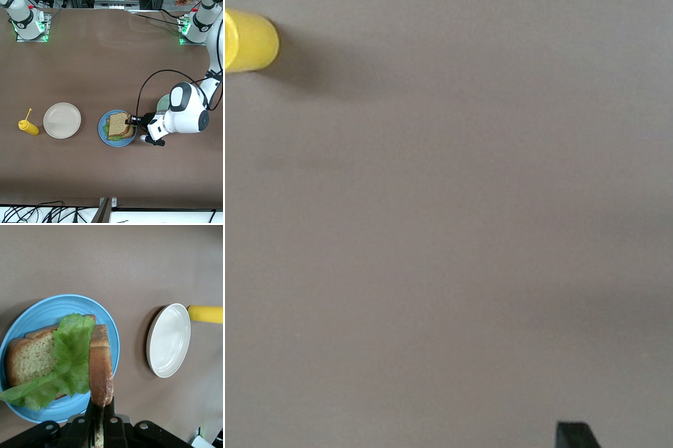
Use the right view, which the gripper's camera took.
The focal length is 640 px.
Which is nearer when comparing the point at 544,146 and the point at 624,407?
the point at 544,146

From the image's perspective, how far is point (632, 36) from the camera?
0.541m

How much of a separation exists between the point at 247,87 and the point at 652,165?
0.365 metres

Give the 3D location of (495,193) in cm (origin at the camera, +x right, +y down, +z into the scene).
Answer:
(4.1, -2.7, 57.2)

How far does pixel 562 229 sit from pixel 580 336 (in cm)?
10.7

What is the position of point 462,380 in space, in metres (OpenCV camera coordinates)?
(0.013, 0.151, 0.619)

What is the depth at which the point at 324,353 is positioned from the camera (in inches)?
23.98

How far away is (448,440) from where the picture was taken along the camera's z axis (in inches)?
25.07

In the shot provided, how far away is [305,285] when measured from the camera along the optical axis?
0.590 meters

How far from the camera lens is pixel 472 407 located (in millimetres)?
628

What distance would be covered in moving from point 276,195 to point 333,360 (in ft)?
0.558

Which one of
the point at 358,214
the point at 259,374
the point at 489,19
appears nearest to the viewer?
the point at 489,19

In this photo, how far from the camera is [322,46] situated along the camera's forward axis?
1.749 feet

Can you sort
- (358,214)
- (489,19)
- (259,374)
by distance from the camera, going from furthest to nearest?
(259,374)
(358,214)
(489,19)

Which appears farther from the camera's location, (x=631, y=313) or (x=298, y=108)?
(x=631, y=313)

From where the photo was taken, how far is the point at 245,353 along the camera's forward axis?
0.607 m

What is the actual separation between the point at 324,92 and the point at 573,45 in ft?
0.718

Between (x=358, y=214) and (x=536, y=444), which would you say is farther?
(x=536, y=444)

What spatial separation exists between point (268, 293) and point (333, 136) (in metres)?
0.163

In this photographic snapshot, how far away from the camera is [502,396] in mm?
625

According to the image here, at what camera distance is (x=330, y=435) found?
63.2cm

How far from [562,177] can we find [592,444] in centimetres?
44.8

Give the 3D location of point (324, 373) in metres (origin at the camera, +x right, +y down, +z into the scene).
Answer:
(-0.122, 0.145, 0.614)
